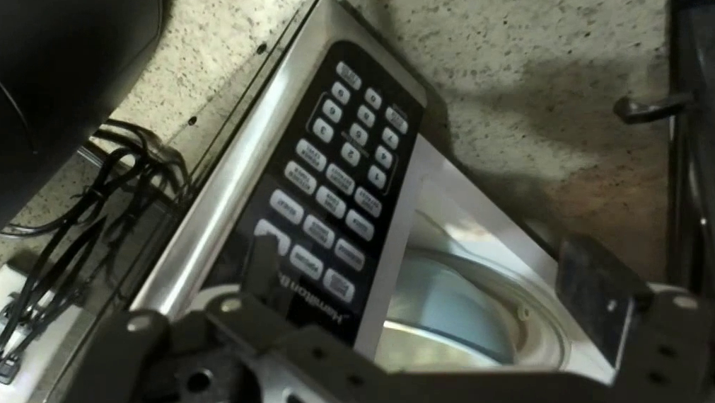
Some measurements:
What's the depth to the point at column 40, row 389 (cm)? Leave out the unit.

41.4

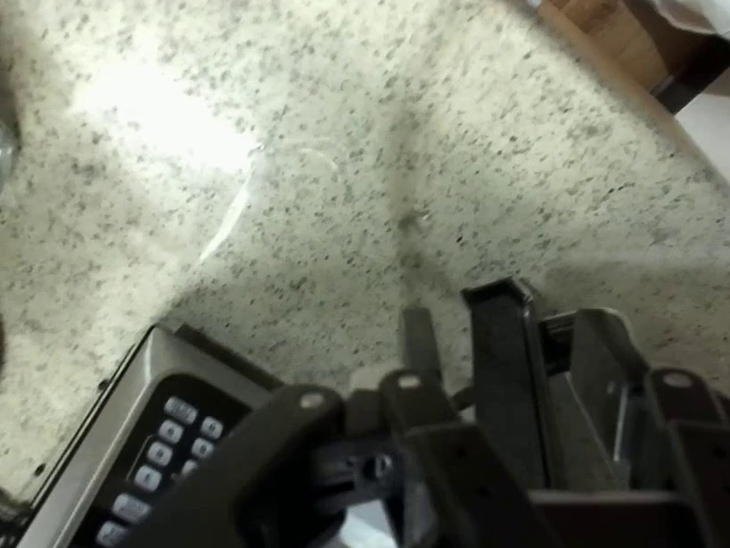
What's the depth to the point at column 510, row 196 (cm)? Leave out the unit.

34.4

